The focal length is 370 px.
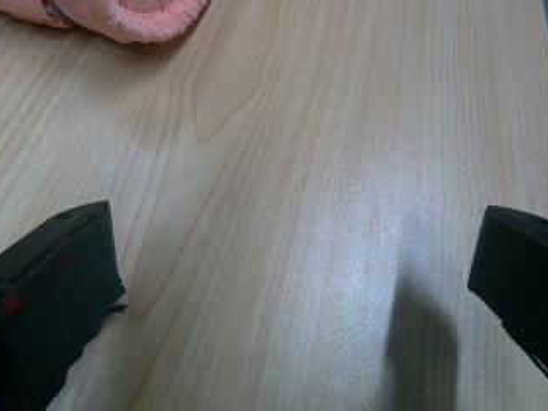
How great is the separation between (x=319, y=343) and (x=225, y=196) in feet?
0.163

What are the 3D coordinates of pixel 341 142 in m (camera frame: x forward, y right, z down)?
(0.127, 0.023, -0.021)

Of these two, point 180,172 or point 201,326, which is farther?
point 180,172

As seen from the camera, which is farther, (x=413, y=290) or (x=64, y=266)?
(x=413, y=290)

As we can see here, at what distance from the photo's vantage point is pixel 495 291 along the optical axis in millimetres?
83

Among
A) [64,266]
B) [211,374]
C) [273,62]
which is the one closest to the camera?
[64,266]

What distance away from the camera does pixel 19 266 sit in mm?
59

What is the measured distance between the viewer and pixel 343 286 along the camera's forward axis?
0.342ft

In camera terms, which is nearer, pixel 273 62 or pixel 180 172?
pixel 180 172

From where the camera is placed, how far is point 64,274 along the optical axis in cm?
6.7

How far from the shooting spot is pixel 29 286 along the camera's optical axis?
5.8 cm

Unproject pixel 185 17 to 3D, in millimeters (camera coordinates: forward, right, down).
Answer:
(134, -32, -69)

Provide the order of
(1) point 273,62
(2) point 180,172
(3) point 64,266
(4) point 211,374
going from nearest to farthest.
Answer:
(3) point 64,266 → (4) point 211,374 → (2) point 180,172 → (1) point 273,62

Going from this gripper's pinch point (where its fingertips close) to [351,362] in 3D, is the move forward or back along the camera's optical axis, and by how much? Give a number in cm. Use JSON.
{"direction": "back", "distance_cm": 1.8}

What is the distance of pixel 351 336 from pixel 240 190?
0.052 m

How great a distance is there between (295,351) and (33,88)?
4.80 inches

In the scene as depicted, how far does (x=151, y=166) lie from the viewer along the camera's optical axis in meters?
0.115

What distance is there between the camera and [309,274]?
0.343 feet

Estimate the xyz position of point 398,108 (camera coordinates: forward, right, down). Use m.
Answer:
(0.137, 0.045, -0.035)

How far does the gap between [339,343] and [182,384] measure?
0.041 metres

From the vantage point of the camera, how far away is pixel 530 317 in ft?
0.245

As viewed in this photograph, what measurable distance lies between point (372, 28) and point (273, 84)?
0.055m

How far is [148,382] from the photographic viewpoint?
0.088m

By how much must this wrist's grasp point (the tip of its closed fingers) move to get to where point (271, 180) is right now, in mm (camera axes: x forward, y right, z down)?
(4, -6, -14)

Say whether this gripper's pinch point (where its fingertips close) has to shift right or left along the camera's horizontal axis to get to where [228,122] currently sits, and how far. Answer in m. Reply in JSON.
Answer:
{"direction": "left", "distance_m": 0.021}

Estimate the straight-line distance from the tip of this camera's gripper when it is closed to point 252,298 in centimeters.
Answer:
2.5

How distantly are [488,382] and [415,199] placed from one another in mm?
54
